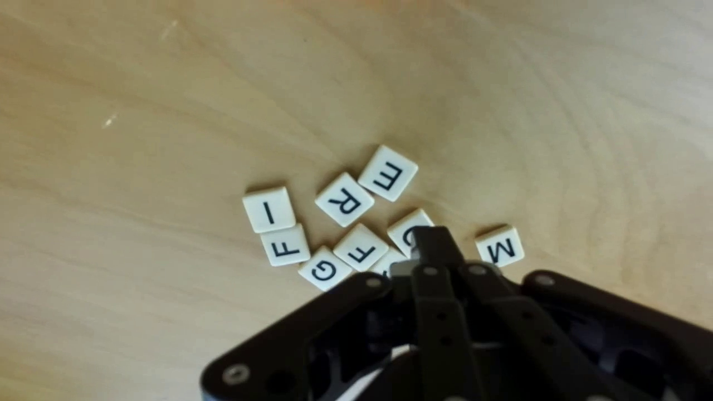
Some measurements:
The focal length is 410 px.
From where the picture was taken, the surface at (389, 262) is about 7.4 inches away.
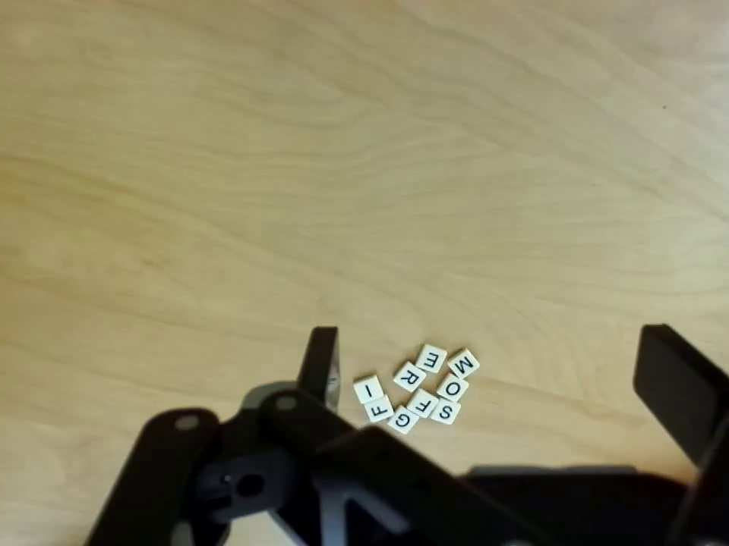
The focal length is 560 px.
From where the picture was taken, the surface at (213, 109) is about 13.8 inches away.
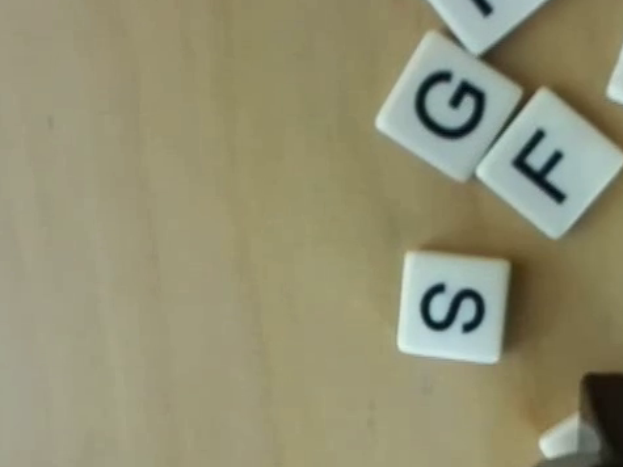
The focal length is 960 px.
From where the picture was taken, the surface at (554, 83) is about 6.3 inches away.
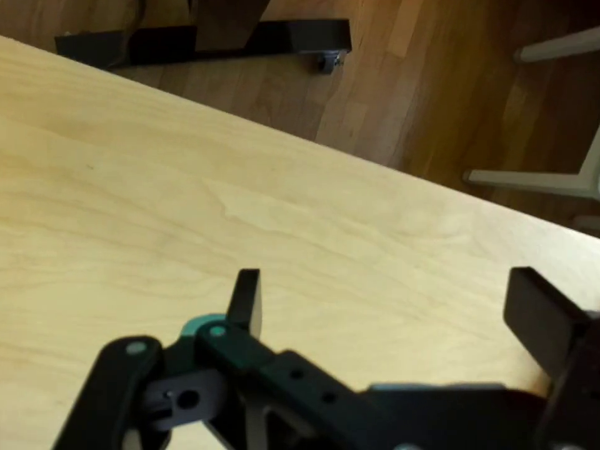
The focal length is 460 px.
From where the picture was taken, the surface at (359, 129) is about 46.1 inches away.
